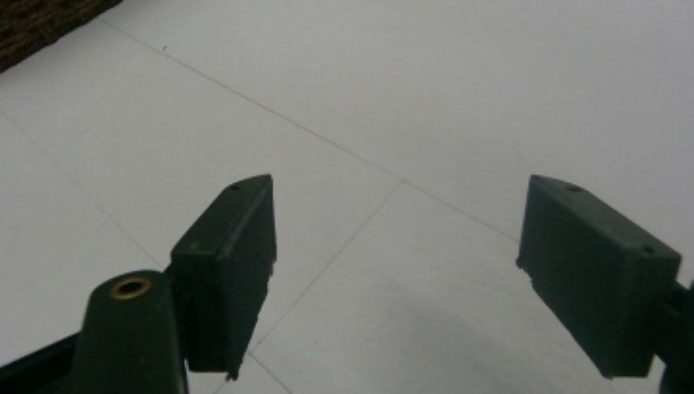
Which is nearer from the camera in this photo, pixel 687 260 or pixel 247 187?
pixel 247 187

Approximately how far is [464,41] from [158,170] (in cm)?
17.9

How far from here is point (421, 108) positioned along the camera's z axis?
0.682ft

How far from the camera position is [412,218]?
172 millimetres

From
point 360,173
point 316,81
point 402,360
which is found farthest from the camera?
point 316,81

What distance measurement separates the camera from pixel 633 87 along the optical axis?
193 mm

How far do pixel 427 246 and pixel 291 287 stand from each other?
55 mm

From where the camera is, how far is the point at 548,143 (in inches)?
7.18

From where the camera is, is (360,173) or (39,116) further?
(39,116)

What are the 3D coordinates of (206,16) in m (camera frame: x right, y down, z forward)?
(-0.099, -0.128, 0.293)

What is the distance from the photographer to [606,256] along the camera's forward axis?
0.070m

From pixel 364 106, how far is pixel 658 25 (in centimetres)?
16.4

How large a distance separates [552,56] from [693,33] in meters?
0.072

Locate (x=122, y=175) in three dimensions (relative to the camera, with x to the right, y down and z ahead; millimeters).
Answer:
(-114, -11, 215)

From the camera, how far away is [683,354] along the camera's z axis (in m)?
0.061

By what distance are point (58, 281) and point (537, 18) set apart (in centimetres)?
27.7

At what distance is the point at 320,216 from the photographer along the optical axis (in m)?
0.181

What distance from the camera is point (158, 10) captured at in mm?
309

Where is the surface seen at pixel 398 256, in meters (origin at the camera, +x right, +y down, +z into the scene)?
(0.020, 0.023, 0.163)

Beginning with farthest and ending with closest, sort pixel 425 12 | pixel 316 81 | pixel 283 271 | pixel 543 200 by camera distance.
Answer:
pixel 425 12 → pixel 316 81 → pixel 283 271 → pixel 543 200

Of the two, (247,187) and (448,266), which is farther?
(448,266)

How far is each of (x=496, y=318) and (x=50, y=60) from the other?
32.5 centimetres

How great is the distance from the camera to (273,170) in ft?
0.658
